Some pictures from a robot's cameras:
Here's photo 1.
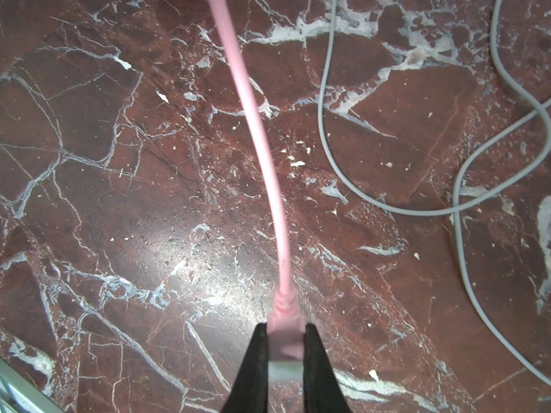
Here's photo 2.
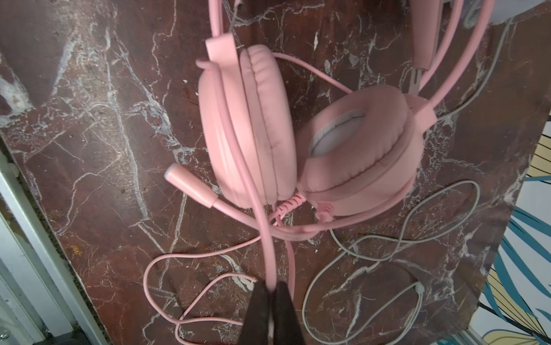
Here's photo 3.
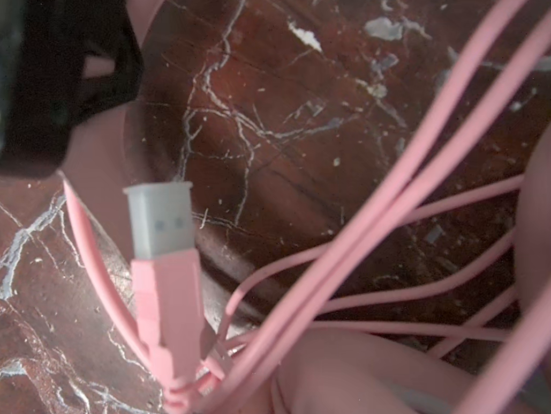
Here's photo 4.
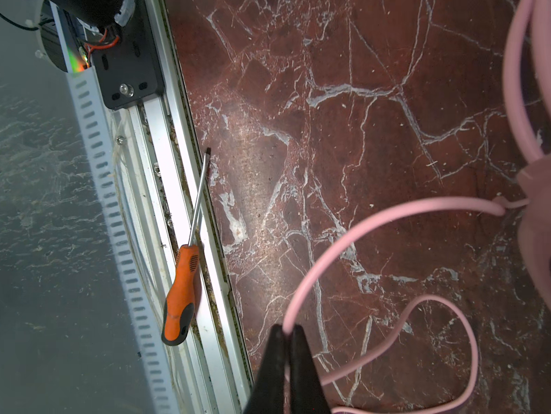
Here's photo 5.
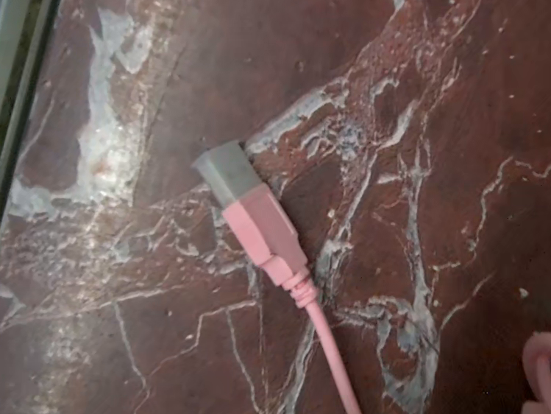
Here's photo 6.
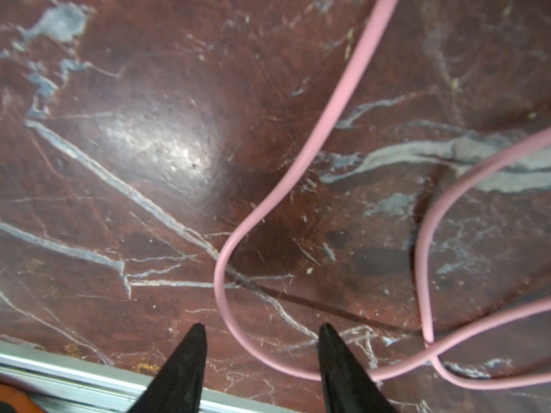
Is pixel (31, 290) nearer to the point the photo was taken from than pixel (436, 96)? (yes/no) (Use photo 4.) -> No.
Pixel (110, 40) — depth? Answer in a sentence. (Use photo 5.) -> From the look of it, pixel (110, 40) is 15.9 cm from the camera.
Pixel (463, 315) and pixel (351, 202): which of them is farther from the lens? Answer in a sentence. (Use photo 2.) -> Between pixel (463, 315) and pixel (351, 202), the object deeper in the scene is pixel (463, 315).
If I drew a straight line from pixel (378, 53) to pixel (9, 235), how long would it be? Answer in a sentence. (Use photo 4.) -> The direct distance between pixel (378, 53) and pixel (9, 235) works out to 48.6 cm.
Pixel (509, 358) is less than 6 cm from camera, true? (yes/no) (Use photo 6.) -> No.
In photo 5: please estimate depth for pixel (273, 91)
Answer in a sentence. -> From the lens, pixel (273, 91) is about 15.6 cm away.
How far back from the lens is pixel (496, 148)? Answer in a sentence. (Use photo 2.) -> From the lens, pixel (496, 148) is about 37.9 cm away.
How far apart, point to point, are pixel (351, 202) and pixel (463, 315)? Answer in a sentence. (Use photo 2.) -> A straight line from pixel (351, 202) to pixel (463, 315) would be 65.8 cm long.
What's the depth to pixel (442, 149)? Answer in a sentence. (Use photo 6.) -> The distance from the camera to pixel (442, 149) is 7.6 cm.
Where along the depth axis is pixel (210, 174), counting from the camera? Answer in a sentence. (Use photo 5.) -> Along the camera's viewing axis, pixel (210, 174) is 15.6 cm out.
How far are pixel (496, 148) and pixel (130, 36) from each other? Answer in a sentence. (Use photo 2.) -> The distance separating pixel (496, 148) and pixel (130, 36) is roughly 52.0 cm.
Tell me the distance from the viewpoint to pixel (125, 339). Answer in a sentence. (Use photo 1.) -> The z-distance from the camera to pixel (125, 339) is 23.0 cm.
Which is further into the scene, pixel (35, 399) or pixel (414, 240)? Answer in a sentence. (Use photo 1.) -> Ranking pixel (35, 399) and pixel (414, 240) by depth, the farther comes out as pixel (35, 399).
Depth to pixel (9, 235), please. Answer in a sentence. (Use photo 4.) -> The estimated depth of pixel (9, 235) from the camera is 32.2 cm.
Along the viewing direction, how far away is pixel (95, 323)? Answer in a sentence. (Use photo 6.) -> The depth of pixel (95, 323) is 12.0 cm.
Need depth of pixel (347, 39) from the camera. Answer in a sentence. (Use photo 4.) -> Pixel (347, 39) is at a depth of 20.5 cm.
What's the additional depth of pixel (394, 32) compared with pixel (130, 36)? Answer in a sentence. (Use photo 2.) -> The additional distance from the camera to pixel (394, 32), beyond pixel (130, 36), is 6.5 cm.
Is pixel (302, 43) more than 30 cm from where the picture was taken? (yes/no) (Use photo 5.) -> No.
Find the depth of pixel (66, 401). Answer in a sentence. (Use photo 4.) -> The camera sees pixel (66, 401) at a depth of 33.2 cm.
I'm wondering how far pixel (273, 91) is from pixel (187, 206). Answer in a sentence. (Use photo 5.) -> Measured in 3D, the distance from pixel (187, 206) to pixel (273, 91) is 4.2 cm.
